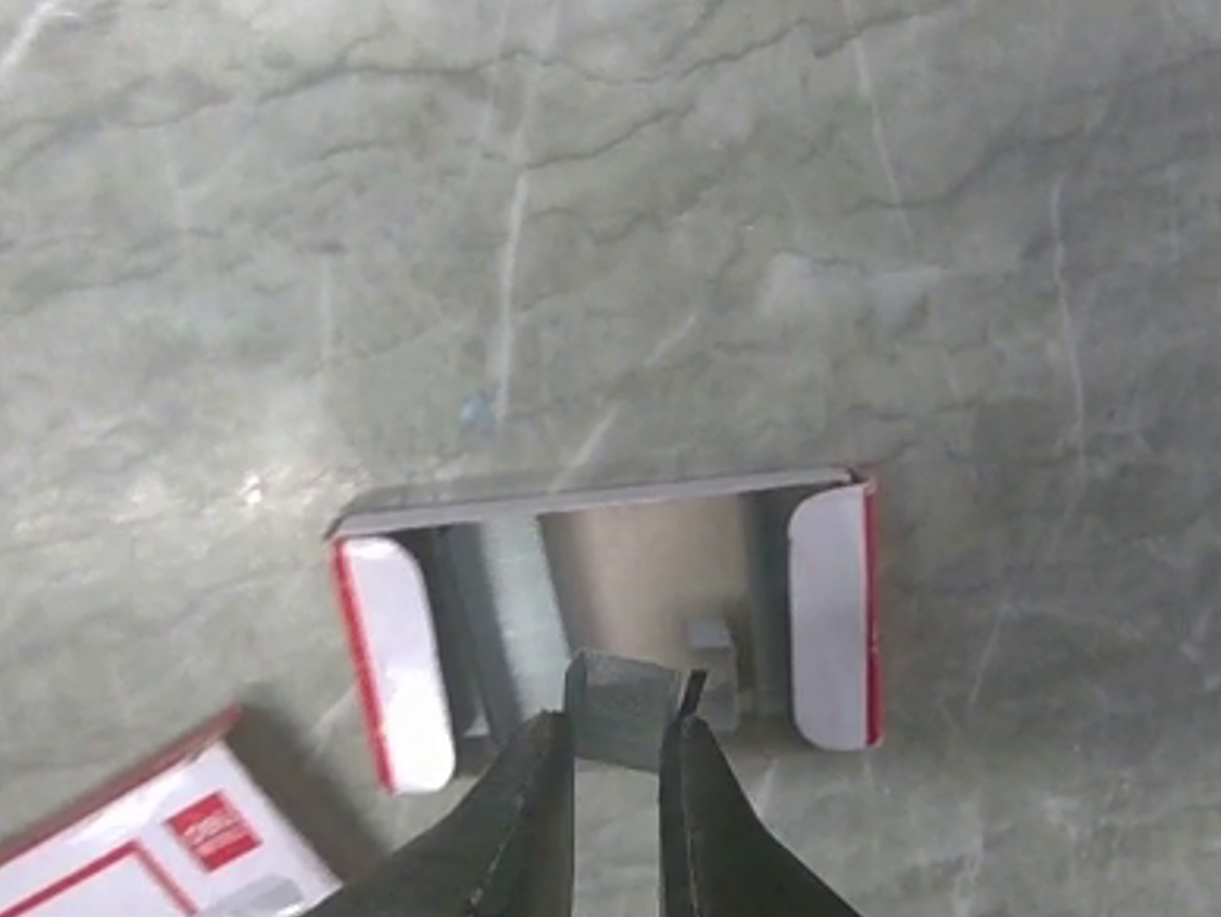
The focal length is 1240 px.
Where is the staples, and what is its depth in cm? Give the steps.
Location: (635, 686)
Edges: (608, 763), (629, 662)
Apparent size = √((629 − 608)² + (763 − 662)²) = 103 px
Real size ≈ 1.4 cm
Depth = focal length × real size / apparent size = 1240 × 1.4 / 103 = 16.9 cm
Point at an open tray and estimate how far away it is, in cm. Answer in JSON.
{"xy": [582, 551], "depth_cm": 16.6}
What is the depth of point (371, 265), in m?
0.153
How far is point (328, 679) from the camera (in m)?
0.174
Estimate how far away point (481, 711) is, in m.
0.174
